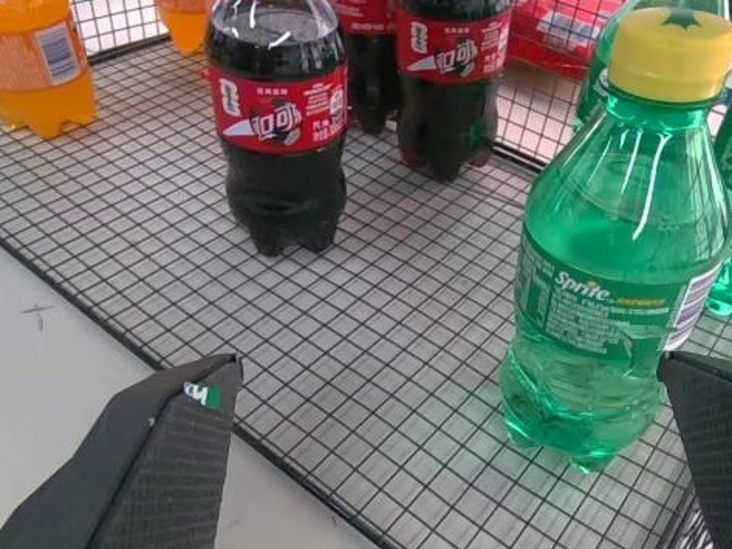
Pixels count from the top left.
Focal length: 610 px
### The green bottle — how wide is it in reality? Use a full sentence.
To grasp the green bottle, the gripper must open about 5.9cm.

